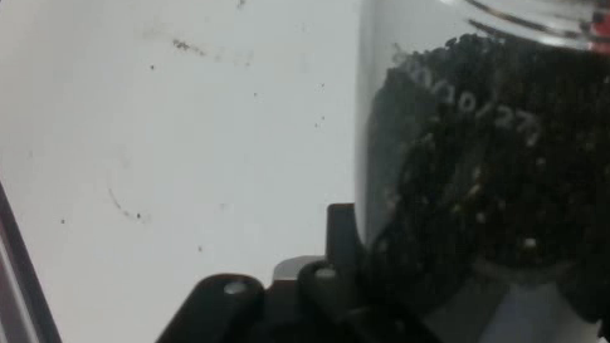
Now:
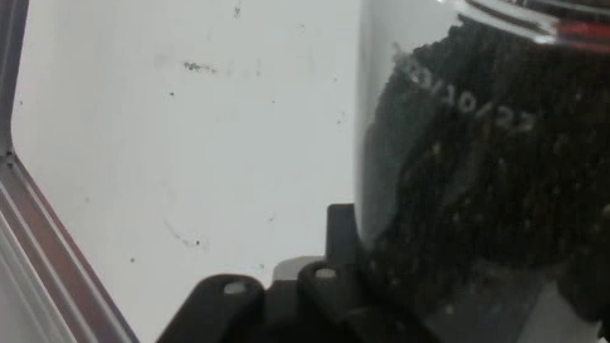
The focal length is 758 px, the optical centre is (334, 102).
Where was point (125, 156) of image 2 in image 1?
[85, 117]
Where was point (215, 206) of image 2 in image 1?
[168, 183]
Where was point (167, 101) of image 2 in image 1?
[146, 73]
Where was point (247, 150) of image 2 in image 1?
[216, 135]
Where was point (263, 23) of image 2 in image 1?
[265, 19]
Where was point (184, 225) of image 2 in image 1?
[129, 196]
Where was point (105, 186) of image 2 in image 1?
[55, 143]
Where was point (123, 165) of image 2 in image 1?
[81, 126]
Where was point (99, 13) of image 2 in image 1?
out of view
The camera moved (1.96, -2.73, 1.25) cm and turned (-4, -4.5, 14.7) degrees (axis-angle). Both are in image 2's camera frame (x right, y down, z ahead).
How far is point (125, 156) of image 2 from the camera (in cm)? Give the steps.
Same point in image 1: (85, 117)
Lens distortion: small
Without the rotation = (85, 117) rotated by (4, 4.5, -14.7) degrees = (154, 119)
Shift in y = 119 - 156 = -37 px
Pixels from centre = 119 - 102 = 17 px
Depth = (focal length * move down - pixels from centre * move ahead) / shift = (758 * (-2.73) - 17 * 1.25) / (-37) = (-2069.34 - 21.25) / (-37) = -2090.59 / (-37) = 56.5 cm
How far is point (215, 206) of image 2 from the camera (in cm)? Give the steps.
Same point in image 1: (168, 183)
Lens distortion: small
Without the rotation = (168, 183) rotated by (4, 4.5, -14.7) degrees = (248, 161)
Shift in y = 161 - 206 = -45 px
Pixels from centre = 161 - 102 = 59 px
Depth = (focal length * move down - pixels from centre * move ahead) / shift = (758 * (-2.73) - 59 * 1.25) / (-45) = (-2069.34 - 73.75) / (-45) = -2143.09 / (-45) = 47.6 cm
